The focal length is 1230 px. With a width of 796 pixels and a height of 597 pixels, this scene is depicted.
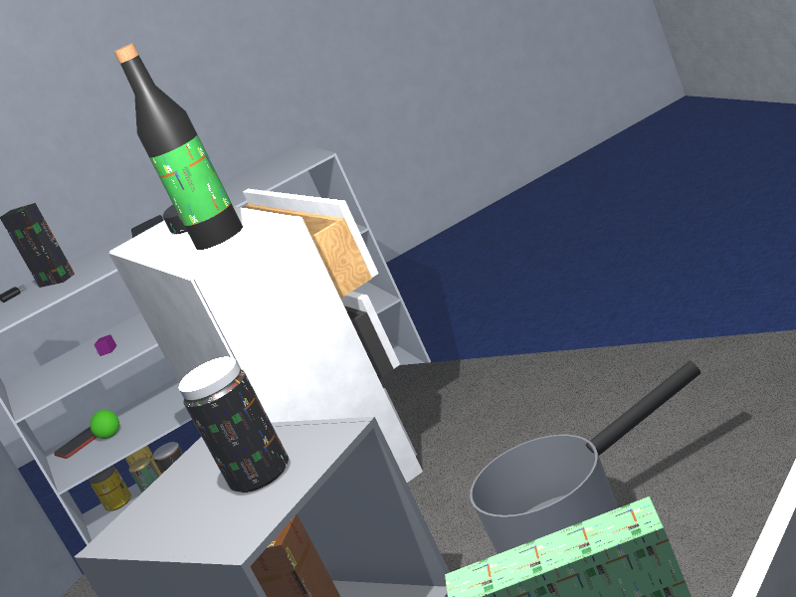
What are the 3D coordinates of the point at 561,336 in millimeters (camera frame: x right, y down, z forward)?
(495, 116, 3717)

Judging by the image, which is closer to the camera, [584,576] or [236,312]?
[584,576]

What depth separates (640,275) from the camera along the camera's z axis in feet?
12.742

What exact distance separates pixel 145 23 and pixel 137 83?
291.0 centimetres

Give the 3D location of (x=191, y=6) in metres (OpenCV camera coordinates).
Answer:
(-0.759, -1.074, 4.522)

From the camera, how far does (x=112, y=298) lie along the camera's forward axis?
15.172 ft

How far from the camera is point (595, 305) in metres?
3.815

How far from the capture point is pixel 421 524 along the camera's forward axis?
4.974ft

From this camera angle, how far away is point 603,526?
1261 millimetres

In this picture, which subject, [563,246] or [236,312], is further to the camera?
[563,246]

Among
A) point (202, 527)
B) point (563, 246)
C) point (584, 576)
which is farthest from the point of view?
point (563, 246)

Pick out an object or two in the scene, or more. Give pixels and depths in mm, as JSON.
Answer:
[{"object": "jar", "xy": [234, 425], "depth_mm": 1388}, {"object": "bottle", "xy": [179, 158], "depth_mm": 1723}]

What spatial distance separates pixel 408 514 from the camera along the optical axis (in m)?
1.518

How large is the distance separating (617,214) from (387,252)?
1013 millimetres

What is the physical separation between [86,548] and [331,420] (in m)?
0.330

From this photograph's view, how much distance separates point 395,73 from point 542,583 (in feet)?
12.511

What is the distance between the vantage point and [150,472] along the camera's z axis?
2.778 metres

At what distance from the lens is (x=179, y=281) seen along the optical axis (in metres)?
1.711
